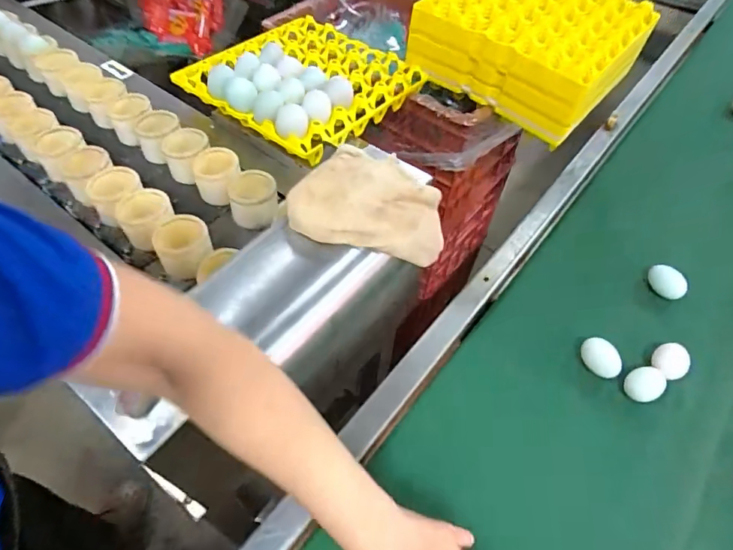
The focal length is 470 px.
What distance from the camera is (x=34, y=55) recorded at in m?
0.76

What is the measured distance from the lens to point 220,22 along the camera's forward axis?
168.3cm

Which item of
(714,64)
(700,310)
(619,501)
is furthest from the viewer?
(714,64)

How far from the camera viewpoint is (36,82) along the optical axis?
0.80 m

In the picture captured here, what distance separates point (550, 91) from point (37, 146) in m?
0.71

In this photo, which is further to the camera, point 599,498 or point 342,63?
point 342,63

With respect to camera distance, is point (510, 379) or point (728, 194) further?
point (728, 194)

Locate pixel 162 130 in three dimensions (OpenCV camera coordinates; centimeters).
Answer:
(-29.0, -20.6, 66.5)

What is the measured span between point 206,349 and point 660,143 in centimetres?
98.8

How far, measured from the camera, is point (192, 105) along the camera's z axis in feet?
2.52

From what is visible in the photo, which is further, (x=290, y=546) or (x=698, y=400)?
(x=698, y=400)

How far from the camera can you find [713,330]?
2.238 ft

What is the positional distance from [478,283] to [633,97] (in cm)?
66.4

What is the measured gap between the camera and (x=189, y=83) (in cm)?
70.8

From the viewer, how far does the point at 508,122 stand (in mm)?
741

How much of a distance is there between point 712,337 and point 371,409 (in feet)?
1.67

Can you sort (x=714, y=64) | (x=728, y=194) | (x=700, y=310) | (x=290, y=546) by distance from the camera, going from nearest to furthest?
(x=290, y=546), (x=700, y=310), (x=728, y=194), (x=714, y=64)

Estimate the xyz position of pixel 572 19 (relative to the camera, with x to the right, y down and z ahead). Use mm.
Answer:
(322, -398, 729)

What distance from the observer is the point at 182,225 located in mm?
545

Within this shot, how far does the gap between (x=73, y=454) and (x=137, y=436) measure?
1.04m

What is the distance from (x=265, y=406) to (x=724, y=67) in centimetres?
133.9

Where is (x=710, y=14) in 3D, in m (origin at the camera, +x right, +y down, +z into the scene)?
(0.955, -0.723, 1.299)

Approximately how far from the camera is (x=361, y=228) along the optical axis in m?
0.50
